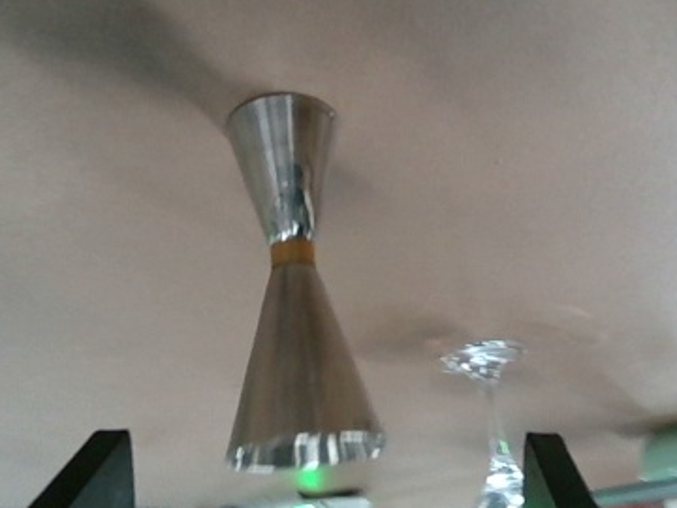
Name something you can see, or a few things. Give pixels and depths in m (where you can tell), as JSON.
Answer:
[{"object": "jigger", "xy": [296, 292], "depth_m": 0.227}, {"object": "glass", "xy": [499, 443]}]

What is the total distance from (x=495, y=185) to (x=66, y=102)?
17.8 cm

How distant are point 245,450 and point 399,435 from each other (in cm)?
64.3

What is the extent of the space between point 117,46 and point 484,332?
1.169 ft

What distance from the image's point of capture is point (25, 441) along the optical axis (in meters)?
0.645

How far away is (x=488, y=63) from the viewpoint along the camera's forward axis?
24.1cm

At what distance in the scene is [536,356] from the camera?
0.588 m

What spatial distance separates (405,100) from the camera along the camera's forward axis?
25.7cm

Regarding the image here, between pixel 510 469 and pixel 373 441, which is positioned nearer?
pixel 373 441

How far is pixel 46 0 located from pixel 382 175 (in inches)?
5.82

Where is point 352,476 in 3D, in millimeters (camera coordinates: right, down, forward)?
(22, 318, 1067)

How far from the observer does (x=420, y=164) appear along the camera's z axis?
0.975 ft

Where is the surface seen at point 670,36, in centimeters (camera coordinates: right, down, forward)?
(11.2, -7.3, 23.7)

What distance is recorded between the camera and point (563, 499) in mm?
125

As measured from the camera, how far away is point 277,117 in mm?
248

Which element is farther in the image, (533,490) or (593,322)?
(593,322)

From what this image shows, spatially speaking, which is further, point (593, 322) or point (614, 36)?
point (593, 322)

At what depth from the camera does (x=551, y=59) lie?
0.796 feet
